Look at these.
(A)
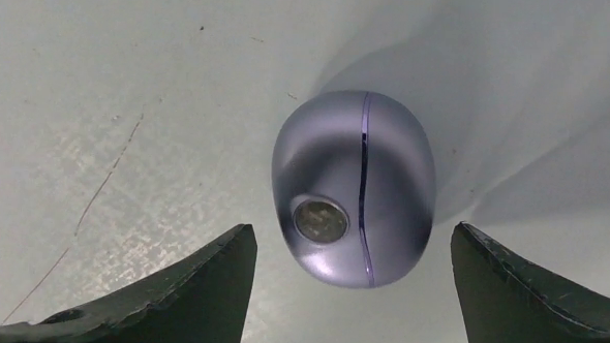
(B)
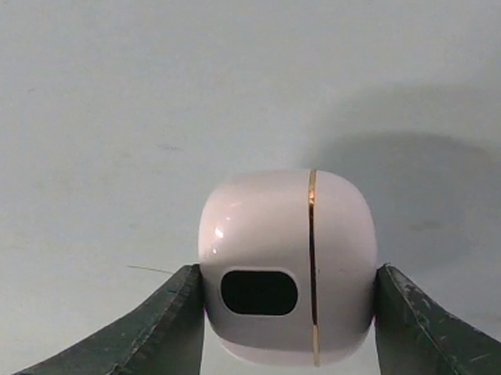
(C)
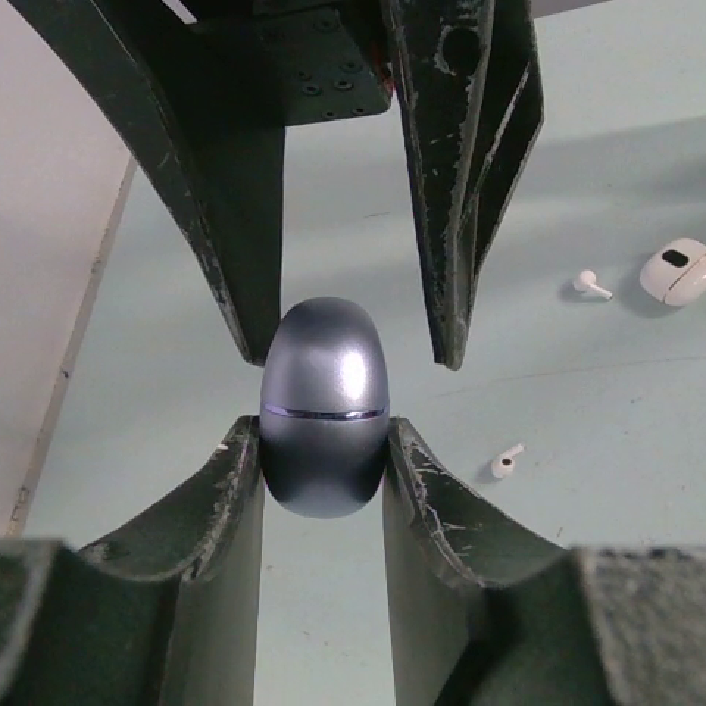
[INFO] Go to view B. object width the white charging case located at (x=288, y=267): 4.4 cm.
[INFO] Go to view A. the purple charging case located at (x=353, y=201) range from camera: 12.1 cm.
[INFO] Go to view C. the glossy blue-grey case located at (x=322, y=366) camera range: 12.5 cm.
